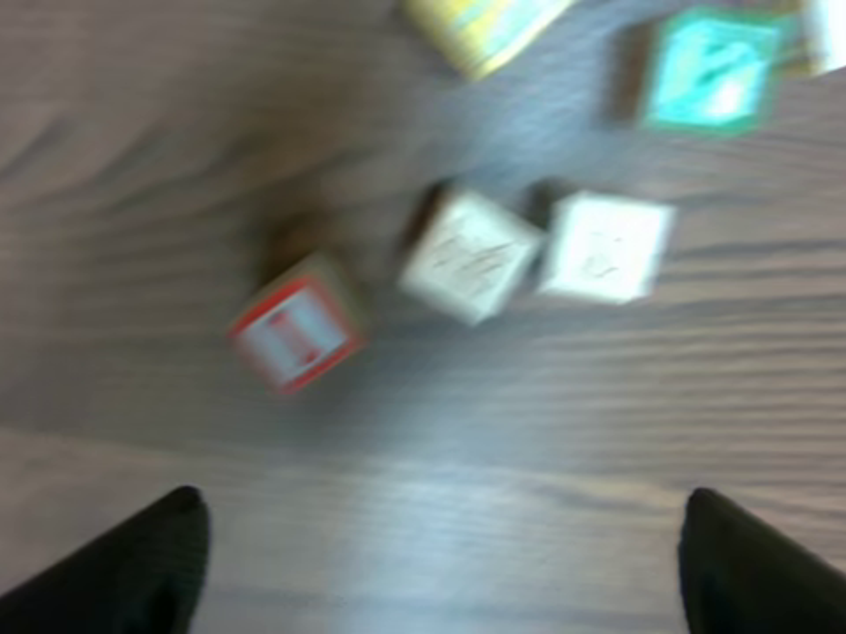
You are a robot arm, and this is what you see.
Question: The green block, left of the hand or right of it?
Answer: right

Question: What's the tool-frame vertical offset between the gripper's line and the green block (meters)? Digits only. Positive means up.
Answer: 0.068

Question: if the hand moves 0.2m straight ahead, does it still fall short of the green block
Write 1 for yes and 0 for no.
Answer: 0

